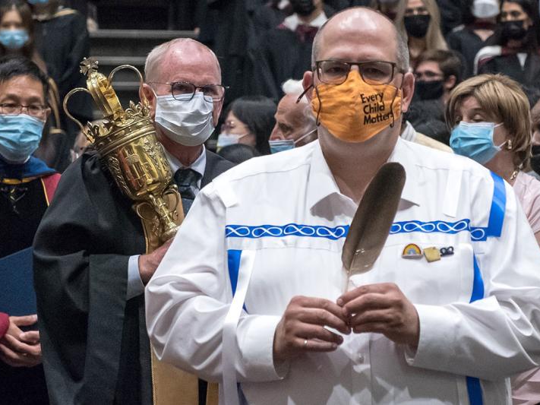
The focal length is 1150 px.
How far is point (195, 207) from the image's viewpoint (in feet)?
10.8

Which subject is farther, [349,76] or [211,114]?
[211,114]

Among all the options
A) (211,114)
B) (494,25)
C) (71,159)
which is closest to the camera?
(211,114)

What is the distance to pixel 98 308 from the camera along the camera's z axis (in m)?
4.32

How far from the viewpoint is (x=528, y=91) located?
6390mm

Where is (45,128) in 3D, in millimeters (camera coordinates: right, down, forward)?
(-1263, -414, 6442)

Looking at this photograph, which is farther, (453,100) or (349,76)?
(453,100)

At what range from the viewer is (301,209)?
319cm

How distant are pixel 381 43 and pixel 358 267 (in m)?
0.70

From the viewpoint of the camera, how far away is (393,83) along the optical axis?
3333 millimetres

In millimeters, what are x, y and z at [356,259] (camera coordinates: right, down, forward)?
(224, 147, 2967)

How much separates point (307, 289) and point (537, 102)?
3289 mm

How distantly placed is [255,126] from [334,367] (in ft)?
15.5

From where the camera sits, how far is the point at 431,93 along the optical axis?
7.96 metres

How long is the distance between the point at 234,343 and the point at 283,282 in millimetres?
212

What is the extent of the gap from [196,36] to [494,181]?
8.92 meters

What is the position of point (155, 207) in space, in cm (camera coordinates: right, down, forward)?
(-43, 2, 434)

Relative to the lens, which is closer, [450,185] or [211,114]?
[450,185]

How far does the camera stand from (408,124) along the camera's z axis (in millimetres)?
5748

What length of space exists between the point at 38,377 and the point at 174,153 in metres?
1.31

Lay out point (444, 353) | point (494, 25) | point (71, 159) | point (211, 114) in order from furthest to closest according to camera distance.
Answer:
1. point (494, 25)
2. point (71, 159)
3. point (211, 114)
4. point (444, 353)

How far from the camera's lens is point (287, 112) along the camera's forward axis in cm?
628

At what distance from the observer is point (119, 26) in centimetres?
1320
